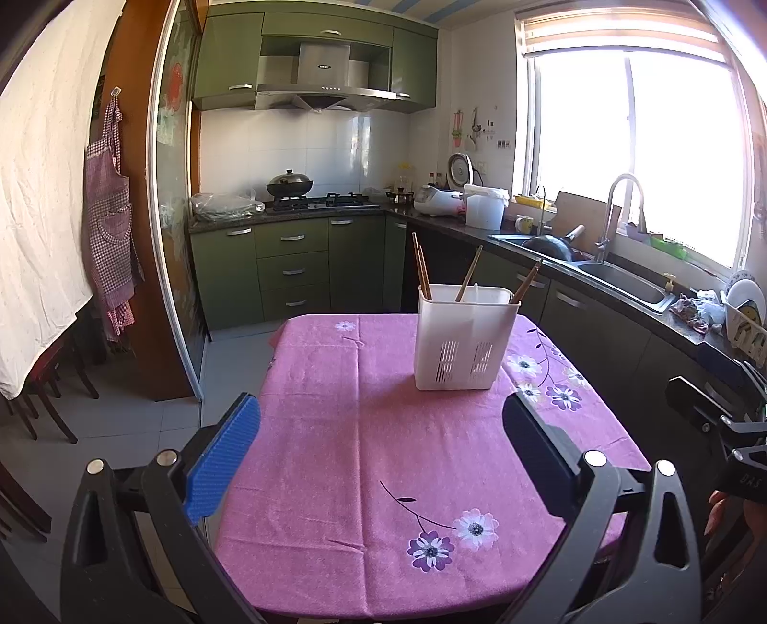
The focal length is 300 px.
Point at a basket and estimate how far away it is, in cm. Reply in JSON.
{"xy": [461, 341], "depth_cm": 40.6}
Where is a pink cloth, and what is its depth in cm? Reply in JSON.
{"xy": [312, 536], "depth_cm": 23.4}
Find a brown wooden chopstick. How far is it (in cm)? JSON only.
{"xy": [533, 271], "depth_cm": 35.7}
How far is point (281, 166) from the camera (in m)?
1.95
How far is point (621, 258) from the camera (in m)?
1.01
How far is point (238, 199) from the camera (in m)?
1.59
